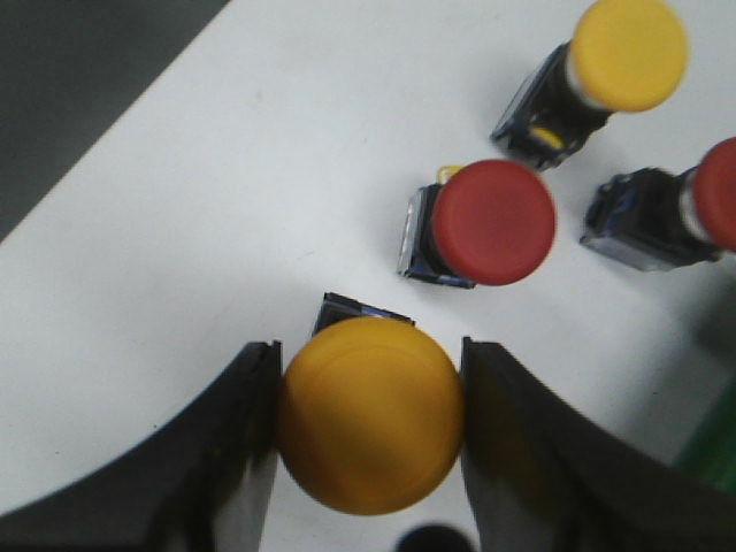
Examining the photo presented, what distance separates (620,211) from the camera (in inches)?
8.89

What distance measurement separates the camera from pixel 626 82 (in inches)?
7.03

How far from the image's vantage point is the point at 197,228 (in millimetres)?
230

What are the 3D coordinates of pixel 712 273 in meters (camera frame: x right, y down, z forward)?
(0.155, 0.010, 0.256)

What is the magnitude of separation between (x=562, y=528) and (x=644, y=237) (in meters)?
0.17

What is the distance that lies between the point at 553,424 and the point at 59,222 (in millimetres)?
206

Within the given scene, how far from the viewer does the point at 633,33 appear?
0.18m

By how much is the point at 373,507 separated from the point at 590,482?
2.09 inches

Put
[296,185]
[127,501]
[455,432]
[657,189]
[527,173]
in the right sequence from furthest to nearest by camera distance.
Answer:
[296,185], [657,189], [527,173], [455,432], [127,501]

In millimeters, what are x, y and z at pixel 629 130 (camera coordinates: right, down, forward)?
(119, -55, 259)

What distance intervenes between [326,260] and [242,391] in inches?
5.55

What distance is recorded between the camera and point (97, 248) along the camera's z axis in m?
0.22

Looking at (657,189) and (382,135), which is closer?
(657,189)

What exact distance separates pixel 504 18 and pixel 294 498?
22.4 cm

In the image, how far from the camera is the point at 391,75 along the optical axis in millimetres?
248

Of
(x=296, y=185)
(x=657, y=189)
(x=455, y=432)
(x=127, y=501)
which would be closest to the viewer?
(x=127, y=501)

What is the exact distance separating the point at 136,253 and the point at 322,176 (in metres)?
0.08

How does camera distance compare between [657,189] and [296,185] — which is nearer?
[657,189]

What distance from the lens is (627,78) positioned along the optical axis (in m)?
0.18

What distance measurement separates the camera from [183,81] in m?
0.23

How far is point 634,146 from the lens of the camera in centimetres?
25.8

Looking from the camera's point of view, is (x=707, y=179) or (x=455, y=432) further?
(x=707, y=179)

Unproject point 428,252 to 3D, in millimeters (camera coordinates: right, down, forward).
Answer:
(22, 1, 204)
